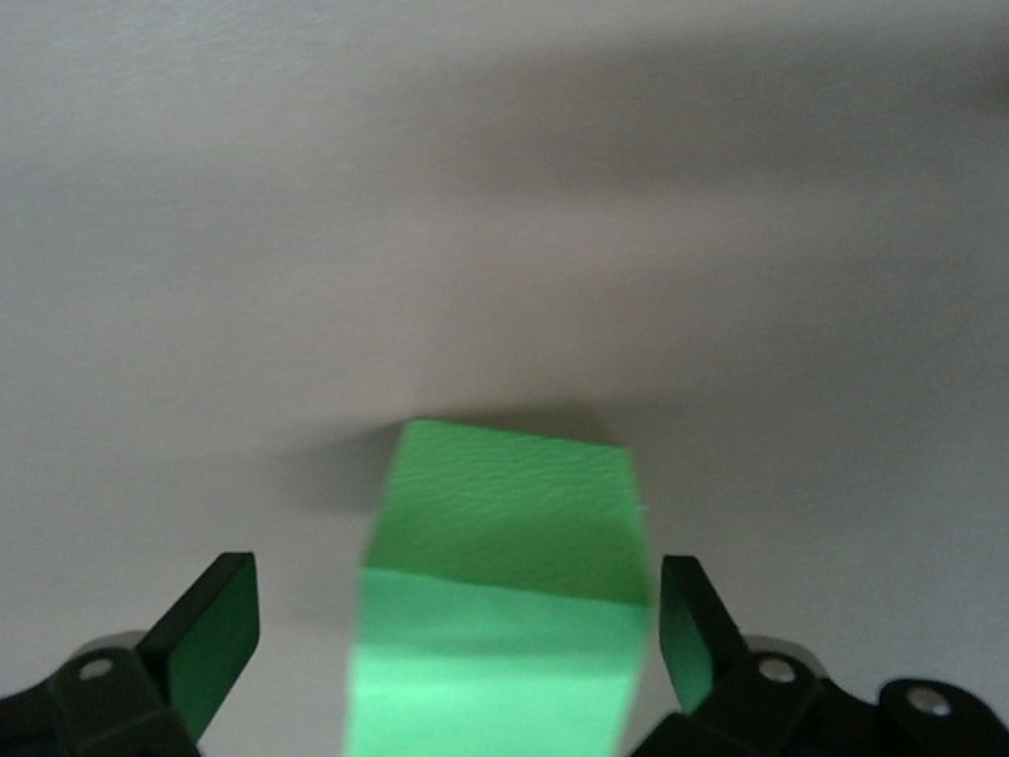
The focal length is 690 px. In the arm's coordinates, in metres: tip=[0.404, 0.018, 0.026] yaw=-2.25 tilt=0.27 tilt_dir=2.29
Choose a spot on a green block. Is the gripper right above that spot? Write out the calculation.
Green block: at (500, 607)
Spot straight below the gripper: (459, 598)
Error right in the picture ≈ 0.011 m
Error up in the picture ≈ 0.021 m
Picture right, in the arm's axes = (cos(yaw), sin(yaw)) = (cos(-2.25), sin(-2.25)) = (-0.628, -0.778)
Picture up, in the arm's axes = (-sin(yaw), cos(yaw)) = (0.778, -0.628)
Move = error right · picture right + error up · picture up = 0.011 · (-0.628, -0.778) + 0.021 · (0.778, -0.628) = (0.009, -0.022) m
Target = tip + move = (0.404, 0.018) + (0.009, -0.022) = (0.413, -0.004) m
Distance to move = √(0.009² + (-0.022)²) = 0.024 m
Lined up (within 0.02 m)? 0.024 ≥ 0.02, so no
